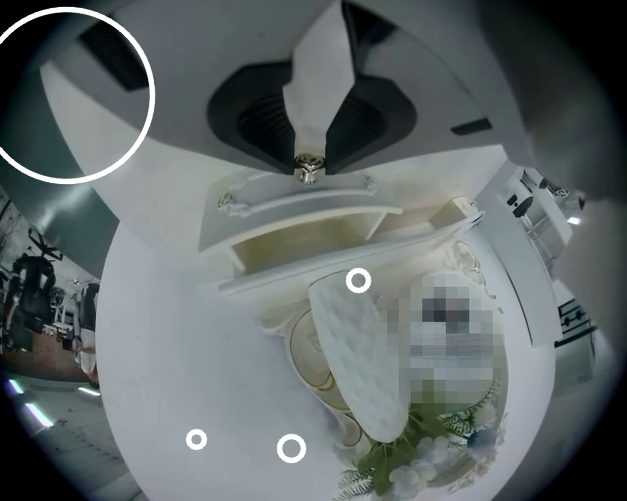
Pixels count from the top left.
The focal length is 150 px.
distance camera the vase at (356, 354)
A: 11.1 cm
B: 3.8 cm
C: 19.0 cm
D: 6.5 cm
A
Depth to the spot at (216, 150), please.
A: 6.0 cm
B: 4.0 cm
A
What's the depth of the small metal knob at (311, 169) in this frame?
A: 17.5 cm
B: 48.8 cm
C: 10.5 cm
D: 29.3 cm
C
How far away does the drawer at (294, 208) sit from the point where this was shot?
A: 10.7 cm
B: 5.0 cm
A
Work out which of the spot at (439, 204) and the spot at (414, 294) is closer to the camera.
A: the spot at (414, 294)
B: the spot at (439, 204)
A
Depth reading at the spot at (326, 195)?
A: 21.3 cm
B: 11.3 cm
B
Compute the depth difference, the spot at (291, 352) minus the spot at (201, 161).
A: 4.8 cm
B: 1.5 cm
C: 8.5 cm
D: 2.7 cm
C
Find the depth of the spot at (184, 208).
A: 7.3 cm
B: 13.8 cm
B
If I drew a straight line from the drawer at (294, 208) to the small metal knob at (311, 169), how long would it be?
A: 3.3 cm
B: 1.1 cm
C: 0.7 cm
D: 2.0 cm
A
